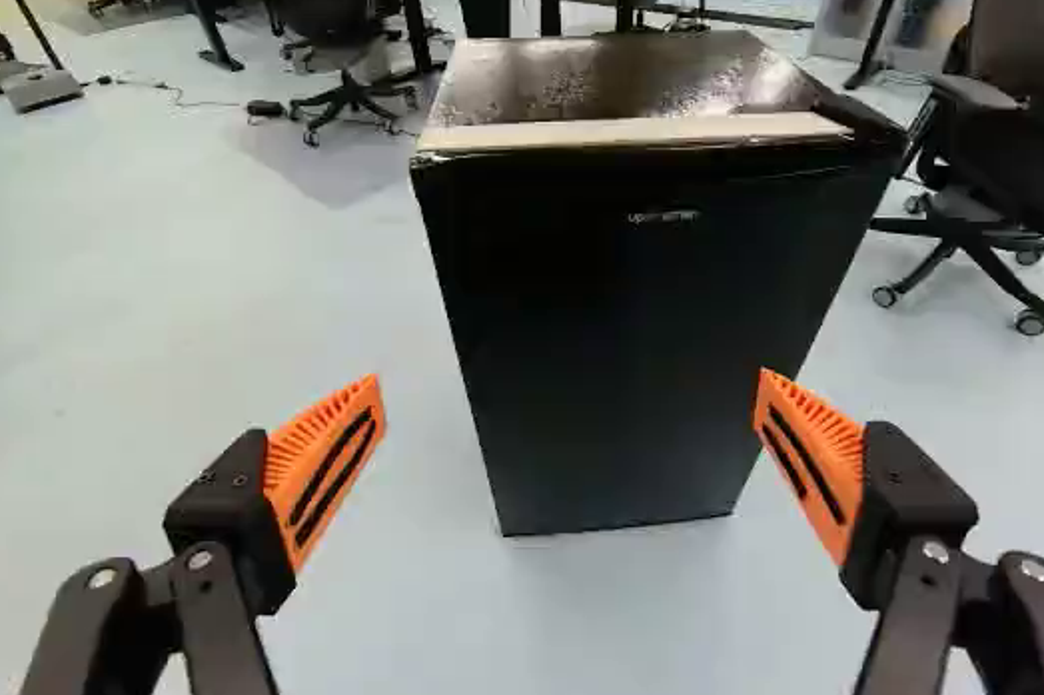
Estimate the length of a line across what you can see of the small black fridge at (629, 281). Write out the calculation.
True size ≈ 45.5 cm
Edge pixels: (440, 289), (845, 273)
Size in pixels = √((845 − 440)² + (289 − 273)²) = 405 px
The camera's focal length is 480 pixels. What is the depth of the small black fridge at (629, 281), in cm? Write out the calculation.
Distance from the camera = focal length × true size ÷ size in pixels = 480 × 45.5 ÷ 405 = 53.9 cm
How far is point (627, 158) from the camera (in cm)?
44.2
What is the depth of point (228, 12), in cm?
492.3
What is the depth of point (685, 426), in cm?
72.0
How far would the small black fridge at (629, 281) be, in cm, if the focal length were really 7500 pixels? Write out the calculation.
Distance from the camera = focal length × true size ÷ size in pixels = 7500 × 45.5 ÷ 405 = 842.6 cm
